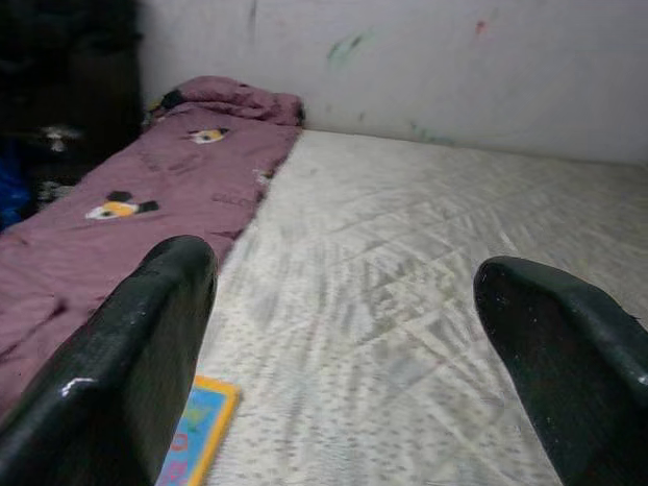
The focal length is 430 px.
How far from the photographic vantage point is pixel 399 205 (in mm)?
1042

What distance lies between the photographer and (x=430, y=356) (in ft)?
2.050

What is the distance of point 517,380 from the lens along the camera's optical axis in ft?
0.284

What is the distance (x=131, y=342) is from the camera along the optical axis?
0.200 feet

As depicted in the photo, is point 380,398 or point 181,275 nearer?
point 181,275

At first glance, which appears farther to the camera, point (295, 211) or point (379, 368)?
point (295, 211)

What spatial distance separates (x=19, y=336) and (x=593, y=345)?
0.597 meters

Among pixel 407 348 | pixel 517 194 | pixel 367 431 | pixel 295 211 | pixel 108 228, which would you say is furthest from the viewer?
pixel 517 194

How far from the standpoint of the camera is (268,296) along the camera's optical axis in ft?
2.317

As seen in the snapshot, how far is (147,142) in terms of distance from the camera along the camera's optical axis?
1.181 metres

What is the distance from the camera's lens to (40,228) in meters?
0.805

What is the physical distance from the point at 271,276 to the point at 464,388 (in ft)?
1.191

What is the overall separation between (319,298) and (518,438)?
34.6 centimetres

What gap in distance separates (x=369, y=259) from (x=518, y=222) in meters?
0.436

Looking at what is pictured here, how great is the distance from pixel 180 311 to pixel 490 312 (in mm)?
67

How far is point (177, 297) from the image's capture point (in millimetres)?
75

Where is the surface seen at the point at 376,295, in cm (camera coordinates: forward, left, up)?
(73.5, -9.1, -9.1)

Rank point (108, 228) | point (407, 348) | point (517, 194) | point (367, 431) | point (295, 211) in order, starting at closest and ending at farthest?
point (367, 431) < point (407, 348) < point (108, 228) < point (295, 211) < point (517, 194)

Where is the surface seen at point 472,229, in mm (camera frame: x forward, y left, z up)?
(968, -339, 30)

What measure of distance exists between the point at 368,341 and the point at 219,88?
1100 millimetres

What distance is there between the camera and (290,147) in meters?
1.294

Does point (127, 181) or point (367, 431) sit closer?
point (367, 431)

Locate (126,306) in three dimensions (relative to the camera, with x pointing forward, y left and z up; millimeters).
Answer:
(67, 31, -10)
